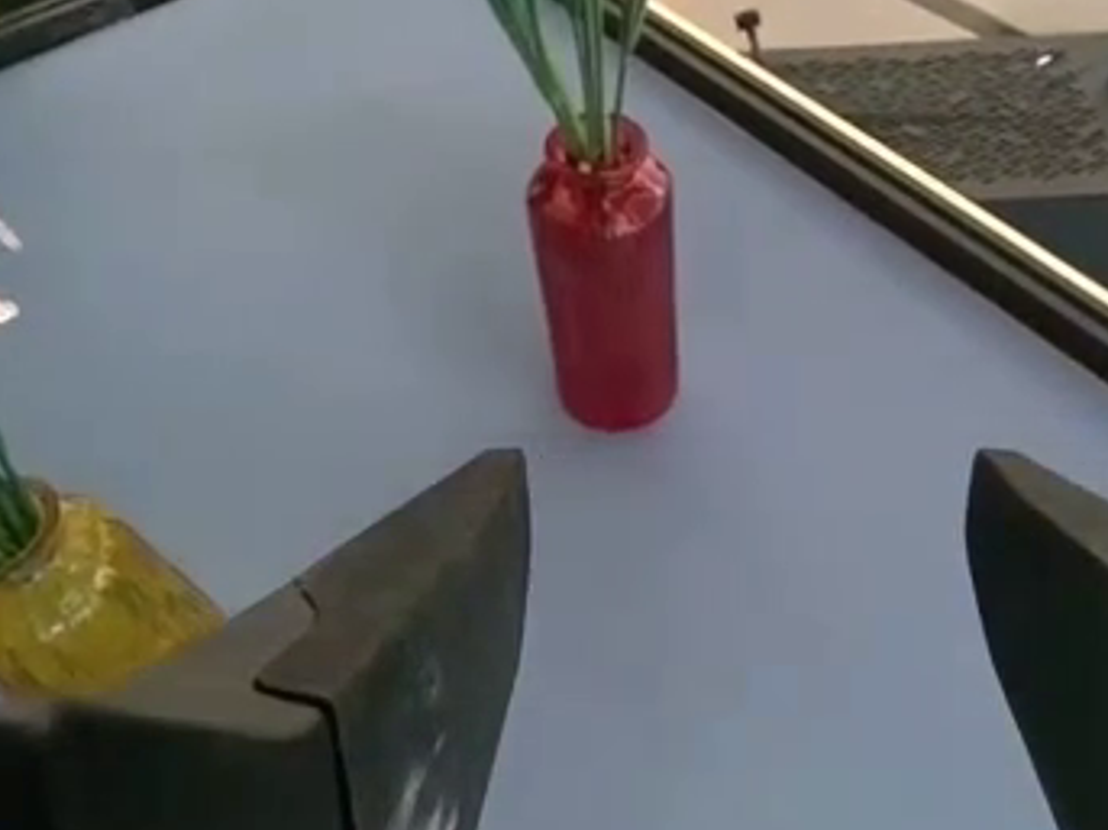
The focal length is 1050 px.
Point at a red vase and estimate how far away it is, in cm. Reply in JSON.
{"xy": [595, 205], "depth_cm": 35.8}
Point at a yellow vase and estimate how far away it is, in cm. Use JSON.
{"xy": [95, 608], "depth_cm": 31.2}
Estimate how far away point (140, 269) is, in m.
0.513
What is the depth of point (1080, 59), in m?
1.054
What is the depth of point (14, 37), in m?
0.633
